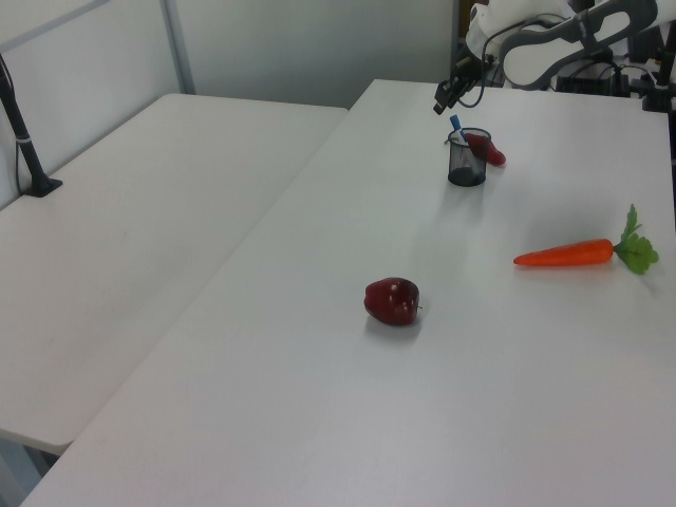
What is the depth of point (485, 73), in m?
1.241
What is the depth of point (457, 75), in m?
1.260
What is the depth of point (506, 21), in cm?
112.3
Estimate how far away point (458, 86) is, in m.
1.284
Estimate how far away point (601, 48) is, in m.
0.992
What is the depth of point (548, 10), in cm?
109.3
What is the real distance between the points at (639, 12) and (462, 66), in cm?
36.5
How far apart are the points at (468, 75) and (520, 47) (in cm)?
20.1
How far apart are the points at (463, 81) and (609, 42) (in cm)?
34.1
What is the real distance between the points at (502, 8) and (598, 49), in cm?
19.8
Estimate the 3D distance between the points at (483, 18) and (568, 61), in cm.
20.7
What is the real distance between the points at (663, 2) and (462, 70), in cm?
39.2
